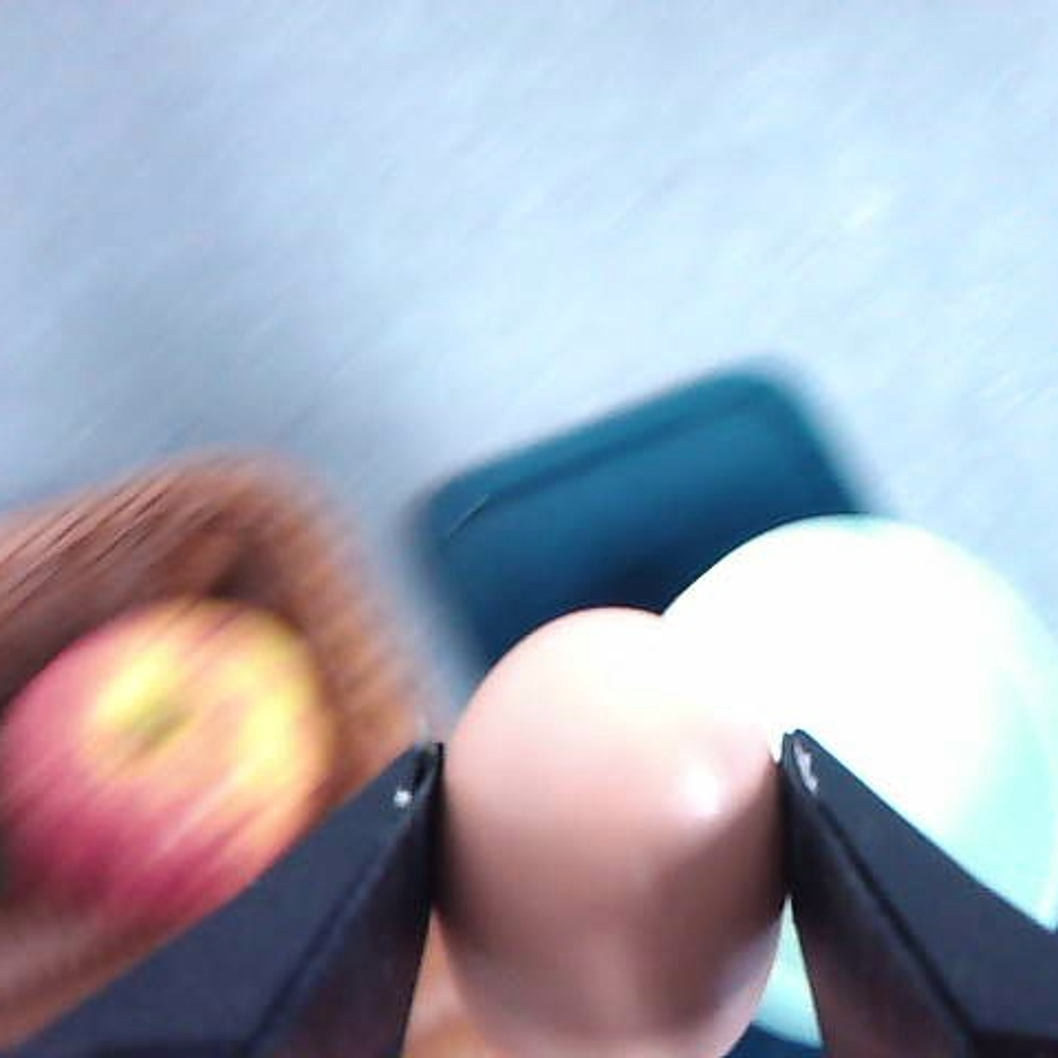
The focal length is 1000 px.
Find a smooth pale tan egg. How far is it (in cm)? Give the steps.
Position in the image: (613, 865)
Edge pixels: (444, 833), (781, 833)
Apparent span = 781 - 444 = 337 px
Physical span: about 3.8 cm
Distance = focal length * physical span / apparent span = 1000 * 3.8 / 337 = 11.3 cm
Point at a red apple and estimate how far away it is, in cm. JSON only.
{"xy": [157, 765], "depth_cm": 22.7}
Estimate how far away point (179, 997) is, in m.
0.07
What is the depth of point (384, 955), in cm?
9.7
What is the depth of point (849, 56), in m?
0.49
